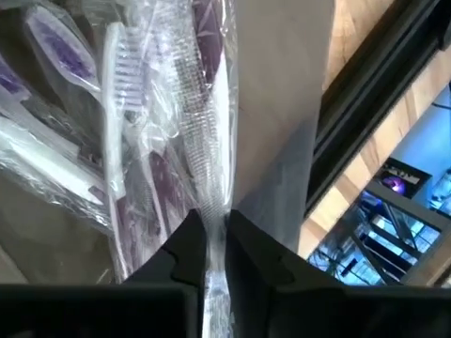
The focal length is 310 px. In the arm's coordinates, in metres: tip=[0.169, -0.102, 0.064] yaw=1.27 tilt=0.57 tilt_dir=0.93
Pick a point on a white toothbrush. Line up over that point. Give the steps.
White toothbrush: at (200, 131)
Where the gripper would land: (177, 184)
Error right in the picture: about 0.004 m
Error up in the picture: about 0.027 m
Picture right, in the arm's axes = (cos(yaw), sin(yaw)) = (cos(1.27), sin(1.27)) = (0.296, 0.955)
Picture up, in the arm's axes = (-sin(yaw), cos(yaw)) = (-0.955, 0.296)
Move = error right * picture right + error up * picture up = 0.004 * (0.296, 0.955) + 0.027 * (-0.955, 0.296) = (-0.025, 0.012) m
New position = tip + move = (0.169, -0.102) + (-0.025, 0.012) = (0.144, -0.090) m
Length of the move = sqrt((-0.025)^2 + 0.012^2) = 0.028 m
Already lined up (within 0.02 m)? 0.028 >= 0.02, so no
